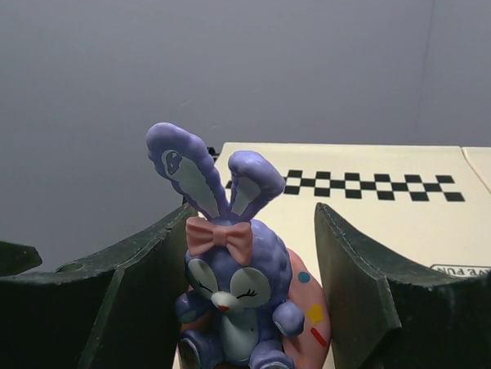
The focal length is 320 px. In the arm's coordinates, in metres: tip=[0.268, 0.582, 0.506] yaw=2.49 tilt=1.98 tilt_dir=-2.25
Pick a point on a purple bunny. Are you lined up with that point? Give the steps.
Purple bunny: pixel (233, 291)
Spot straight below the gripper: (265, 298)
Gap right in the picture ≈ -0.004 m
Gap up in the picture ≈ -0.056 m (measured in the arm's xy plane; from this camera angle, the point appears above the landing spot)
Picture right, in the arm's axes = (cos(yaw), sin(yaw)) = (cos(2.49), sin(2.49)) = (-0.795, 0.606)
Picture up, in the arm's axes = (-sin(yaw), cos(yaw)) = (-0.606, -0.795)
Move = gap right × picture right + gap up × picture up = -0.004 × (-0.795, 0.606) + (-0.056) × (-0.606, -0.795) = (0.037, 0.042) m
Goal = tip + move = (0.268, 0.582) + (0.037, 0.042) = (0.305, 0.624) m
Length of the move = √(0.037² + 0.042²) = 0.056 m
Lined up (within 0.02 m)? 0.056 ≥ 0.02, so no
